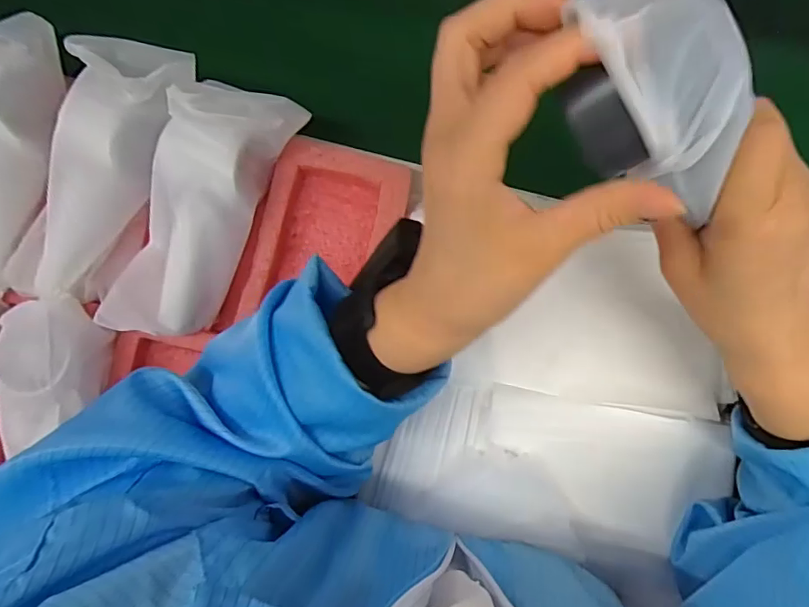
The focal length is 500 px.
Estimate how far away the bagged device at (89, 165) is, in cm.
35.2
